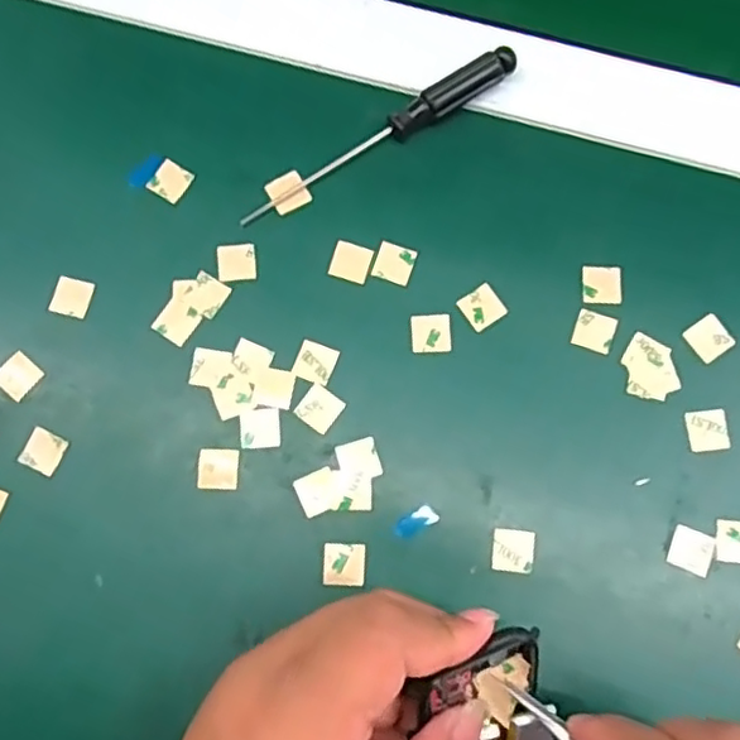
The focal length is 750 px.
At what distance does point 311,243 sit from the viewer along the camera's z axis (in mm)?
314

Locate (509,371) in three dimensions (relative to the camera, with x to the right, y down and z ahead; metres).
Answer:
(0.056, 0.001, 0.300)

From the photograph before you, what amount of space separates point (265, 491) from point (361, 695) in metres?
0.104

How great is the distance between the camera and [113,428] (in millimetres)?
300

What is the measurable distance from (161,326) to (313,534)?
10.4 cm

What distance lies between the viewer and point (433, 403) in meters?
0.299

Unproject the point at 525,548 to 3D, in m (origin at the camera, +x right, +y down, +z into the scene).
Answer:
(0.059, 0.068, 0.286)

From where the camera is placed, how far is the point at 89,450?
29.9 centimetres

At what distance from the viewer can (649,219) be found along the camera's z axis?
31.2 cm

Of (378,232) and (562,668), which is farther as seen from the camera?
(378,232)

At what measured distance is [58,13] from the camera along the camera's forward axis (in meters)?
0.345

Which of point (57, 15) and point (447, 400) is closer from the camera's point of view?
point (447, 400)

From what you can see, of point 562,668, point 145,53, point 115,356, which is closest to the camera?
point 562,668

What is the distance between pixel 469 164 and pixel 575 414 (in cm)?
11.3

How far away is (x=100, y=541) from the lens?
29.2 cm

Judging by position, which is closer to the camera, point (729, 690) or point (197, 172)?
point (729, 690)

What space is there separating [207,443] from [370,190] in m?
0.125

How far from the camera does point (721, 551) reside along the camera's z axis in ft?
0.934

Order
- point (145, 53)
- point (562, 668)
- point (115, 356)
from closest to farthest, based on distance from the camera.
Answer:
1. point (562, 668)
2. point (115, 356)
3. point (145, 53)

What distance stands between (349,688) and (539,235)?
194 millimetres

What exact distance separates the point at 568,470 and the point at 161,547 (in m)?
0.160

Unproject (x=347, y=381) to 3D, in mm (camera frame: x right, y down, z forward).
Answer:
(-9, 5, 301)

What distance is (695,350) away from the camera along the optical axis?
0.302 metres
